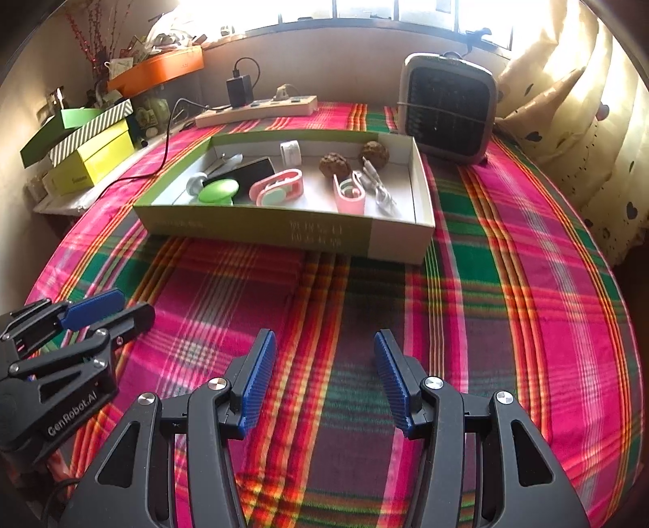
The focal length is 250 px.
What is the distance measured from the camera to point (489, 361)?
112 mm

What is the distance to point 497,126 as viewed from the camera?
14.03 inches

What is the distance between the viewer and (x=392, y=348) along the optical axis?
0.10 m

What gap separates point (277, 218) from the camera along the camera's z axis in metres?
0.15

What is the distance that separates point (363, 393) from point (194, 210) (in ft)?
0.52

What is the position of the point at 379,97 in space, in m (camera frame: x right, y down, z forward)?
(0.130, -0.402, 0.461)

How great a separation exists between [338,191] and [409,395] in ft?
0.50

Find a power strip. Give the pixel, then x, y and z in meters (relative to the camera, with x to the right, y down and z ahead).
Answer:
[256, 110], at (-0.124, -0.302, 0.383)

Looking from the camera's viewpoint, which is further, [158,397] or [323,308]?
[323,308]

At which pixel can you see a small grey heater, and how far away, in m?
(446, 110), 0.208 m

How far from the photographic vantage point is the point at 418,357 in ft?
0.39

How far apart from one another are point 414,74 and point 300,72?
0.40 m

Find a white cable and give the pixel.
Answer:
[377, 187]

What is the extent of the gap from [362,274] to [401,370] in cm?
8.0

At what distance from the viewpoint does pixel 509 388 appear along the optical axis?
100 mm

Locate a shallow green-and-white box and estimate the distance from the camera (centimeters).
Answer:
(284, 228), 15.4 centimeters

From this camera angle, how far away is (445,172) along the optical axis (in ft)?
0.79

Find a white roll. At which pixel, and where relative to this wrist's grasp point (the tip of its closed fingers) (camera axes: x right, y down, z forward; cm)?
[290, 152], offset (-3.3, -15.4, 9.7)

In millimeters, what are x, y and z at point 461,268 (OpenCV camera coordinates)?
(97, -3, 155)

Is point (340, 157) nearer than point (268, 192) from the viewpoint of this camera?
No

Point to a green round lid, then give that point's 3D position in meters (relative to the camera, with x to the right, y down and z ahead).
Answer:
(219,191), at (-0.076, -0.060, 0.167)

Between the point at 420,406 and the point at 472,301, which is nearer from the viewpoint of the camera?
the point at 420,406

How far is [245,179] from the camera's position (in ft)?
0.65
